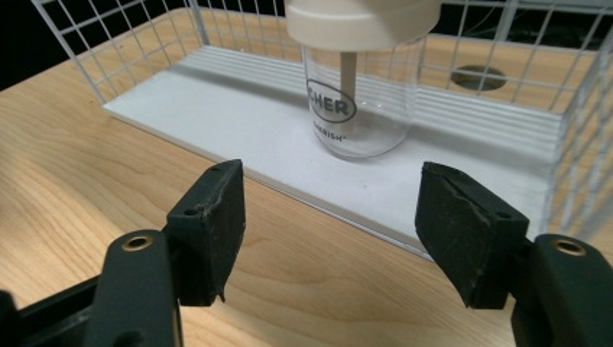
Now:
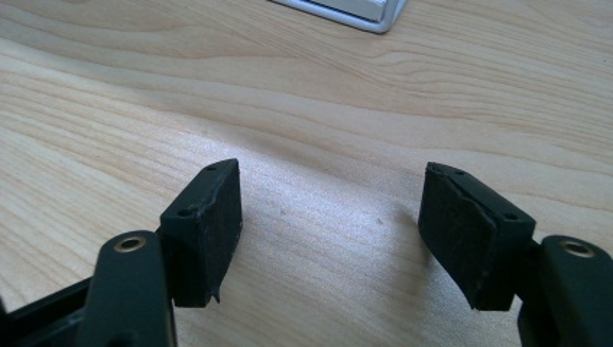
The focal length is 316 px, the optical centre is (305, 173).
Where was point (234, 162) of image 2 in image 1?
on the gripper
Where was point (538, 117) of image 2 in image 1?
out of view
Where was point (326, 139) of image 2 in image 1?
out of view
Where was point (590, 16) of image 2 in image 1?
out of view
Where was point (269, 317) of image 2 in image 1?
out of view
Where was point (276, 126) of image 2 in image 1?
out of view
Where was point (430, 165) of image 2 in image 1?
on the gripper
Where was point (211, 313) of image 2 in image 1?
out of view
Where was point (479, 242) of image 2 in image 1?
on the gripper
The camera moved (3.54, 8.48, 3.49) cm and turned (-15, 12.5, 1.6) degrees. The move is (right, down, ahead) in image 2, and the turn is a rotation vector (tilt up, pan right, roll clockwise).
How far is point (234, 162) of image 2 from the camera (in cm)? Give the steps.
Same point in image 1: it moves with the camera, so can't triangulate
Estimated depth ≈ 9.1 cm
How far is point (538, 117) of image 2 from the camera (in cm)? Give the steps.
Same point in image 1: out of view, so can't triangulate
Estimated depth ≈ 13.3 cm
